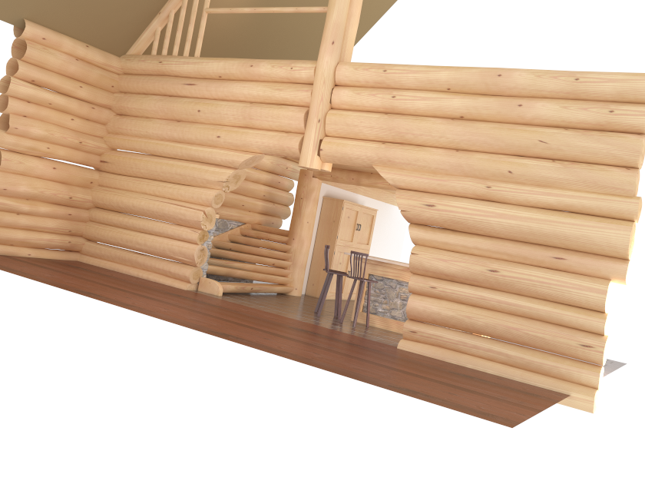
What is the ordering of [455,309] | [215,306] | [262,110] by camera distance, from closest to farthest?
[455,309]
[215,306]
[262,110]

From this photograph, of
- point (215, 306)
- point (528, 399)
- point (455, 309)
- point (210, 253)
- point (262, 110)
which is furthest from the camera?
point (210, 253)

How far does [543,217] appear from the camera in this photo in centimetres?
961

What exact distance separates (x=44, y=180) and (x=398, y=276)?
7165mm

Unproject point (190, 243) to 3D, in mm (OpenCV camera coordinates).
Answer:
(-2522, 36, 13000)

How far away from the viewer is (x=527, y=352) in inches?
379

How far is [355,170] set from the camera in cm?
1516

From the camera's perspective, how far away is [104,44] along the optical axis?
1397cm

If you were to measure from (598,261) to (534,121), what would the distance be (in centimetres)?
225

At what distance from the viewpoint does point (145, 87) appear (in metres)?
14.0

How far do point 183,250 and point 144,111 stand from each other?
3163 mm

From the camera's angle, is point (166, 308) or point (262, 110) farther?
point (262, 110)

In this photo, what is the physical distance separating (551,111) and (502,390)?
13.4 ft

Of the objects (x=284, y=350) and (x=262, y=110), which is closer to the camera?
(x=284, y=350)

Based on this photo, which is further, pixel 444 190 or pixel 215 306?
pixel 215 306

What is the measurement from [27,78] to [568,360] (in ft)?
34.7

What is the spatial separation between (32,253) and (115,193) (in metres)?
1.99

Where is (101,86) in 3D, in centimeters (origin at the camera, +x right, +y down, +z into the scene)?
(-458, -323, 1416)

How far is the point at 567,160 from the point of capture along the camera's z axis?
9719 mm

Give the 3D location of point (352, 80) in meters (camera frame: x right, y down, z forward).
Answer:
(0.51, -2.74, 11.53)

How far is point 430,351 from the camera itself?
33.7 ft

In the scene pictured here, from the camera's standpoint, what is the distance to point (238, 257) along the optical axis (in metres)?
15.1

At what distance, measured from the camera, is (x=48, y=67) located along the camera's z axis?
1310 cm
